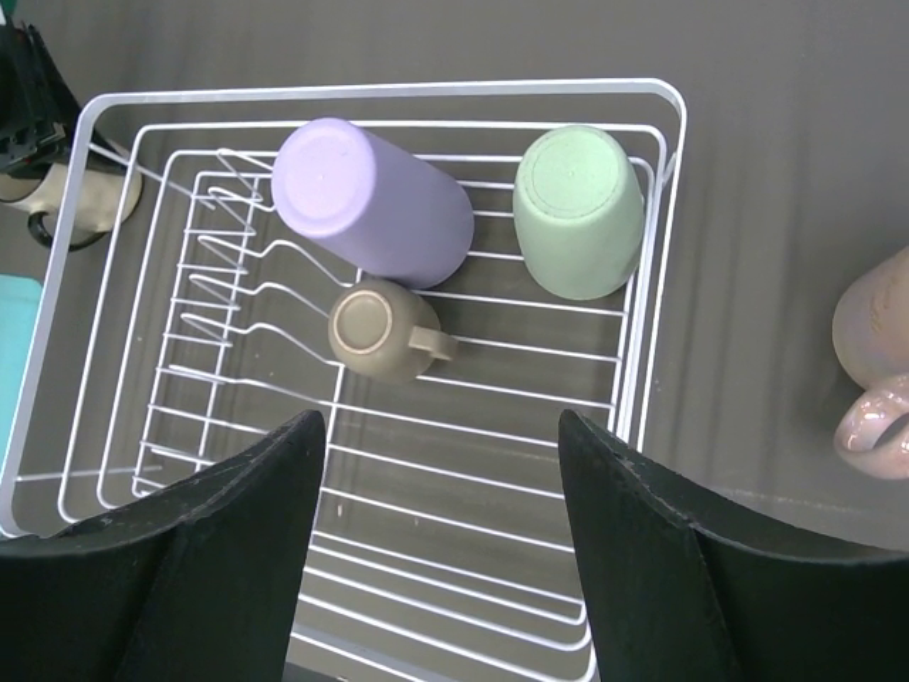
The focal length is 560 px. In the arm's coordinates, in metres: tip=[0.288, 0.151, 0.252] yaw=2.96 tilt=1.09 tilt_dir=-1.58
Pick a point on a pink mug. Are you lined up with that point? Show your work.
Pink mug: pixel (878, 372)
Going straight down, the gripper lands at: (558, 438)
Error right in the picture ≈ 0.173 m
Error up in the picture ≈ 0.032 m
Picture right, in the arm's axes = (cos(yaw), sin(yaw)) = (cos(2.96), sin(2.96)) = (-0.984, 0.181)
Picture up, in the arm's axes = (-sin(yaw), cos(yaw)) = (-0.181, -0.984)
Move = error right × picture right + error up × picture up = 0.173 × (-0.984, 0.181) + 0.032 × (-0.181, -0.984) = (-0.176, 0.000) m
Goal = tip + move = (0.288, 0.151) + (-0.176, 0.000) = (0.112, 0.151) m
Length of the move = √((-0.176)² + 0.000²) = 0.176 m
Lined up (within 0.02 m)? 0.176 ≥ 0.02, so no
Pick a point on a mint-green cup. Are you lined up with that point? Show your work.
Mint-green cup: pixel (577, 210)
Going straight down, the gripper lands at: (558, 438)
Error right in the picture ≈ 0.029 m
Error up in the picture ≈ 0.104 m
Picture right, in the arm's axes = (cos(yaw), sin(yaw)) = (cos(2.96), sin(2.96)) = (-0.984, 0.181)
Picture up, in the arm's axes = (-sin(yaw), cos(yaw)) = (-0.181, -0.984)
Move = error right × picture right + error up × picture up = 0.029 × (-0.984, 0.181) + 0.104 × (-0.181, -0.984) = (-0.047, -0.097) m
Goal = tip + move = (0.288, 0.151) + (-0.047, -0.097) = (0.241, 0.054) m
Length of the move = √((-0.047)² + (-0.097)²) = 0.108 m
Lined up (within 0.02 m)? 0.108 ≥ 0.02, so no
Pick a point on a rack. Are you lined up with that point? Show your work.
Rack: pixel (384, 93)
Going straight down, the gripper lands at: (558, 438)
Error right in the picture ≈ -0.075 m
Error up in the picture ≈ 0.191 m
Picture right, in the arm's axes = (cos(yaw), sin(yaw)) = (cos(2.96), sin(2.96)) = (-0.984, 0.181)
Picture up, in the arm's axes = (-sin(yaw), cos(yaw)) = (-0.181, -0.984)
Move = error right × picture right + error up × picture up = -0.075 × (-0.984, 0.181) + 0.191 × (-0.181, -0.984) = (0.039, -0.202) m
Goal = tip + move = (0.288, 0.151) + (0.039, -0.202) = (0.327, -0.051) m
Length of the move = √(0.039² + (-0.202)²) = 0.206 m
Lined up (within 0.02 m)? 0.206 ≥ 0.02, so no
